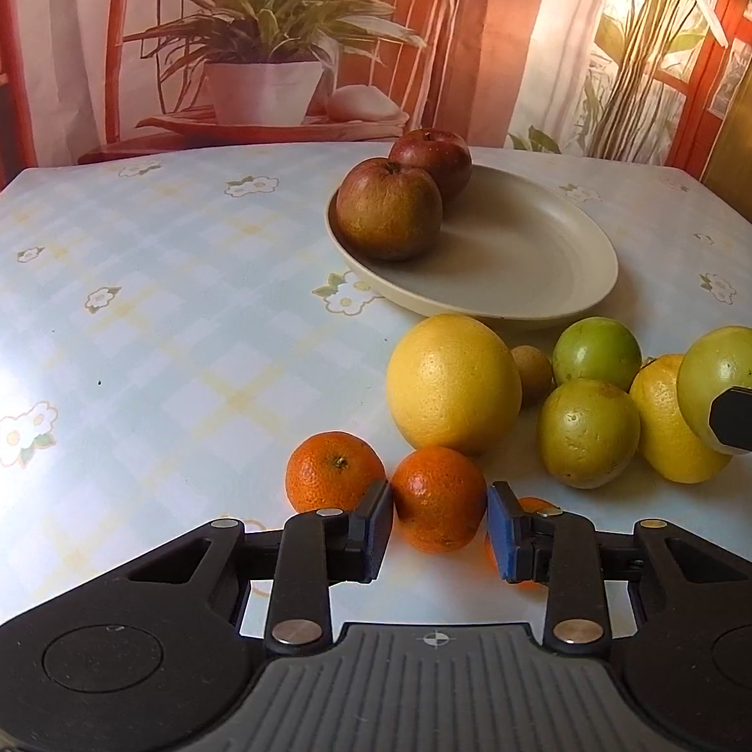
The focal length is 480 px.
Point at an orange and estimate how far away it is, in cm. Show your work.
Pixel: (331, 469)
Edges: (285, 473), (384, 469)
Size in pixels = sqrt((384 - 285)**2 + (473 - 469)**2) = 99 px
Physical size ~ 3.6 cm
Distance from the camera = focal length * physical size / size in pixels = 480 * 3.6 / 99 = 17.5 cm
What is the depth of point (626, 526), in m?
0.197
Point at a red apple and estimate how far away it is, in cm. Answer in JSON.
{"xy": [437, 151], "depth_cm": 30.0}
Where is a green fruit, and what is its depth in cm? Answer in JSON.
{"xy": [593, 347], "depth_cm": 21.5}
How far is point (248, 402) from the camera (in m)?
0.211
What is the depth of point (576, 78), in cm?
53.9
